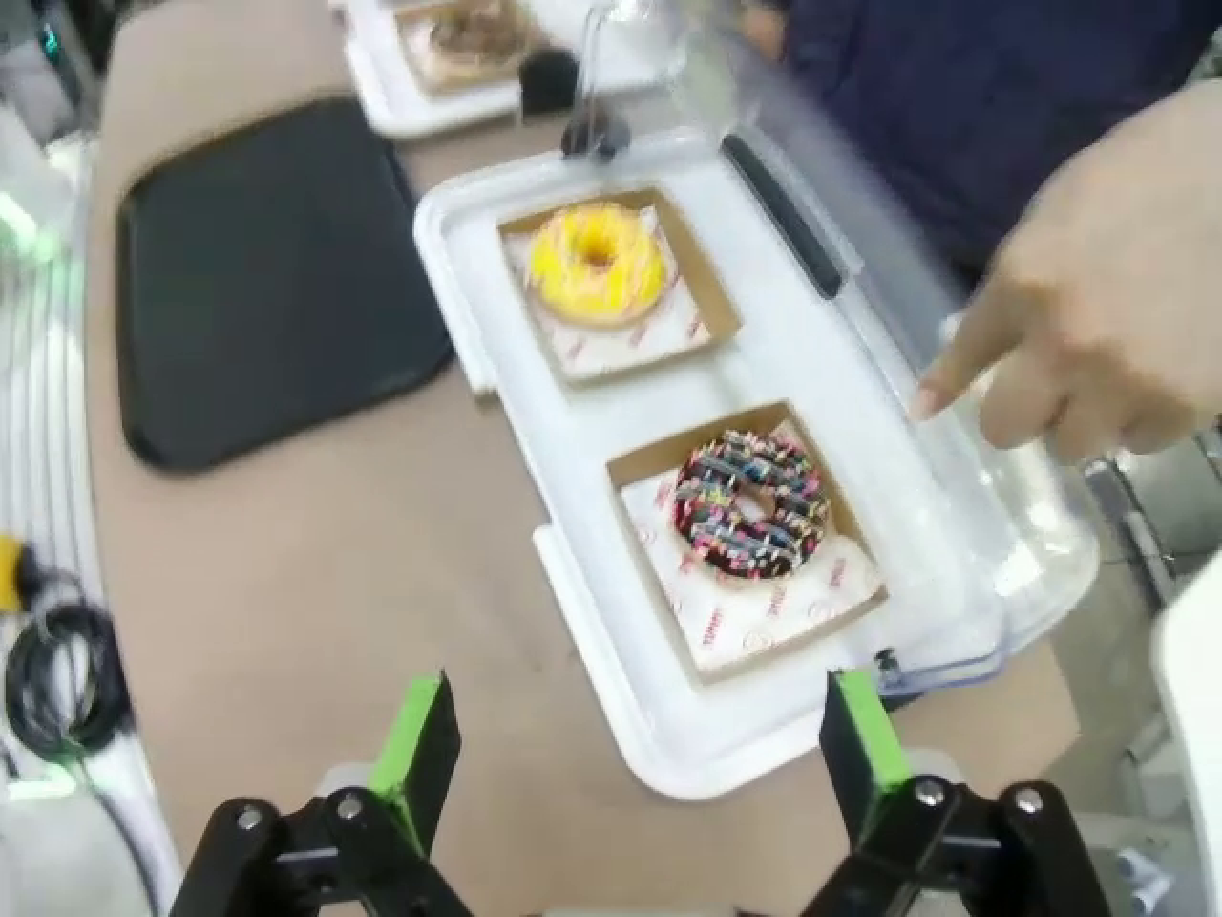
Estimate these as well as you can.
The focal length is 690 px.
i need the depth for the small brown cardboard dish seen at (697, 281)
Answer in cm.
47.3 cm
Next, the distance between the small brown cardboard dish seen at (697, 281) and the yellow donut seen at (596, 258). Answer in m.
0.073 m
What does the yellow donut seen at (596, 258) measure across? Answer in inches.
3.6 in
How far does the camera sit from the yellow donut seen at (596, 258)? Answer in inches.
18.1 in
